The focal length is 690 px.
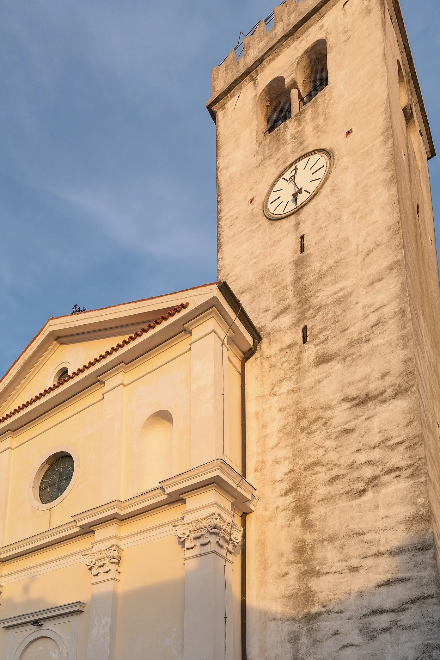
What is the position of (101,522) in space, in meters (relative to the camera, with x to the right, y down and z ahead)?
(-2.20, 3.59, 12.53)

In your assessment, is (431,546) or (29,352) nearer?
(431,546)

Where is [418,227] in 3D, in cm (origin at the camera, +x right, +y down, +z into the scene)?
(458, -234, 1639)

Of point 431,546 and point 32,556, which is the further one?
point 32,556

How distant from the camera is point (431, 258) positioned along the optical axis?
1841 centimetres

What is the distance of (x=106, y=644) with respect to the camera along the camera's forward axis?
37.3 feet

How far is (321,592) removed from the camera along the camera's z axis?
34.4ft

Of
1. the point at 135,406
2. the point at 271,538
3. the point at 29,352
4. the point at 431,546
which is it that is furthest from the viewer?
the point at 29,352

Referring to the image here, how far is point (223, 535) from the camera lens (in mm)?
10975

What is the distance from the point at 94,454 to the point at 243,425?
3364 mm

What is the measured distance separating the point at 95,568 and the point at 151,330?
15.3 ft

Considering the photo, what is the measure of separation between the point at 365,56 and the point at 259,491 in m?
9.98

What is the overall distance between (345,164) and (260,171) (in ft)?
9.28

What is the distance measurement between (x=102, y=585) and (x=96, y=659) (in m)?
1.26

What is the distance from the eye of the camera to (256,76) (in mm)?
18911

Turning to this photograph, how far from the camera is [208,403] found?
12.1 m

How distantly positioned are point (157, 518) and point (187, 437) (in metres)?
1.54

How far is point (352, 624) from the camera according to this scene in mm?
9904

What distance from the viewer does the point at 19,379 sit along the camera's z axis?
17.5 metres

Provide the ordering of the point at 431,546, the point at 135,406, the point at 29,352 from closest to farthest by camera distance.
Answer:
1. the point at 431,546
2. the point at 135,406
3. the point at 29,352

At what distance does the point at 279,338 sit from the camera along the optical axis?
44.8ft

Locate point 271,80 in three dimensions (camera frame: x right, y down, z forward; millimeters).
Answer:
(1324, -6380, 18384)

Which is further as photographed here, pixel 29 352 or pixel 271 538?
pixel 29 352
